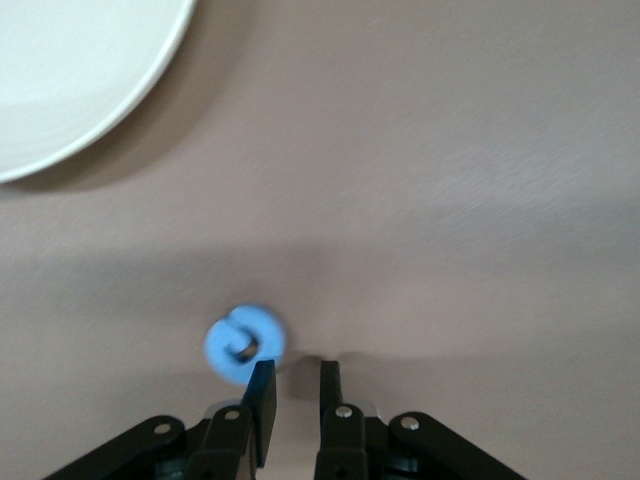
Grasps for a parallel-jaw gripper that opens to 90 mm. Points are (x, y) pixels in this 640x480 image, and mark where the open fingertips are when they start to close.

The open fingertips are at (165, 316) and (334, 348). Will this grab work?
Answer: Yes

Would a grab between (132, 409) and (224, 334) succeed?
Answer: No

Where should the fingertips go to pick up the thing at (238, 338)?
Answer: [[181, 383], [312, 294]]

